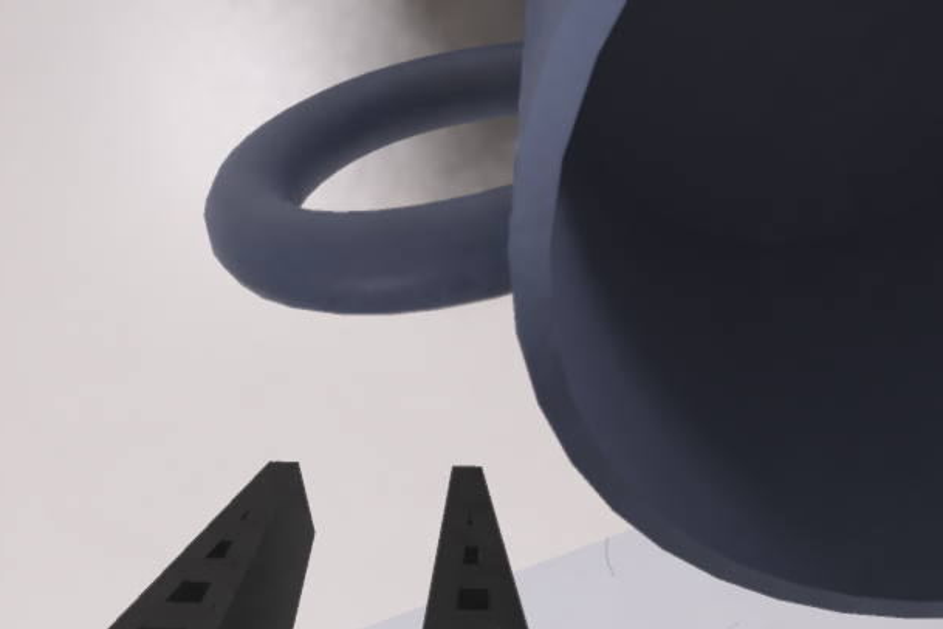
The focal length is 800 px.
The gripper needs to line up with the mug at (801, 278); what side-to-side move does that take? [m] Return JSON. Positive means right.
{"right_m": 0.066}
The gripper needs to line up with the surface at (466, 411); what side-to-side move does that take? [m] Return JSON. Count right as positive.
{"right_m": 0.006}
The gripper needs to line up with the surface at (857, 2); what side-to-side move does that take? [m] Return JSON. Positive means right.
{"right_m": 0.069}
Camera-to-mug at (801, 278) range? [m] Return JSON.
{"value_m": 0.134}
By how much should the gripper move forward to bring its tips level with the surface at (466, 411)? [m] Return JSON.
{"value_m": 0.054}
